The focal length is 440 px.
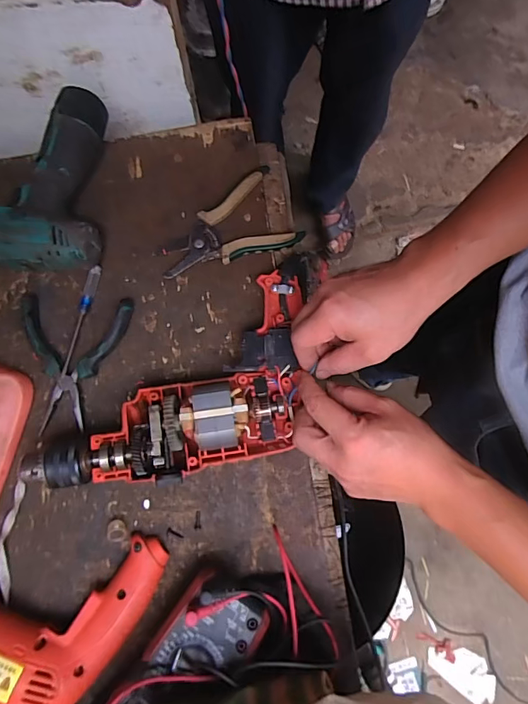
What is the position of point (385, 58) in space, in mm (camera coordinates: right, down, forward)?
(199, -481, 717)

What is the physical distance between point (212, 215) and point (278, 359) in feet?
0.60

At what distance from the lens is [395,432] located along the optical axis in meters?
0.34

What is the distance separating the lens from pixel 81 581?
42.1cm

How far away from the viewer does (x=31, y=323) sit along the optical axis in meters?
0.46

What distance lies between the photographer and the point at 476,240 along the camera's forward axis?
1.061ft

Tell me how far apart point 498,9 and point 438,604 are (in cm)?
191.3

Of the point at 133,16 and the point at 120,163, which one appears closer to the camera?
the point at 133,16

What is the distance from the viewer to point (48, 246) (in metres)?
0.44

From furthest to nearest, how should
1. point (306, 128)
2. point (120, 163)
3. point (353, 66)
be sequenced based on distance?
1. point (306, 128)
2. point (353, 66)
3. point (120, 163)

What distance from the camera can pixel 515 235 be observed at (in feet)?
1.07

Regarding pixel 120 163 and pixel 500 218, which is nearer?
pixel 500 218

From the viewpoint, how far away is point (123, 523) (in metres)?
0.43

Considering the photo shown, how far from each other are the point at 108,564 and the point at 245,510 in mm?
142

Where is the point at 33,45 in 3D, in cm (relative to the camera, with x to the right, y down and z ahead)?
(-24.5, -32.5, 46.4)

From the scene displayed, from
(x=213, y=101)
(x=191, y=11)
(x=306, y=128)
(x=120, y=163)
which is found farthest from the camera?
(x=306, y=128)

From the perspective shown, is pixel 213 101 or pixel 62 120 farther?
pixel 213 101

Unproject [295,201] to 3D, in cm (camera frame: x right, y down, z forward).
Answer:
(10.5, -49.5, 144.4)

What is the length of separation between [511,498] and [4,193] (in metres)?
0.59

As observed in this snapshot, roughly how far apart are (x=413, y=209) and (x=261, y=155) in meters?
0.99

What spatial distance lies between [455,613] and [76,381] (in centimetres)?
119.9

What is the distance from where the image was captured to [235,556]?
0.42 meters

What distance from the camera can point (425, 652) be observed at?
114.7cm
